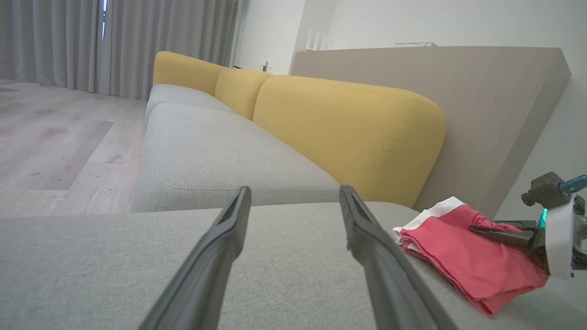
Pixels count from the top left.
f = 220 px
depth from camera for pixel (99, 201)
Use cm. Just the number.

84.0

How far is pixel (154, 16) from me, looking through this camera? Use cm. Just the number.

260.7

What is the depth value of pixel (103, 189)? Use cm. Just the number.

91.6

What's the distance from my viewpoint to pixel (252, 47)? Use cm. Just the number.

244.6

What depth would a depth sensor at the camera report for pixel (465, 235)? Use cm. Just the number.

33.3

Give the depth of pixel (377, 68) relative to the camera. Use cm. Just the number.

108.7

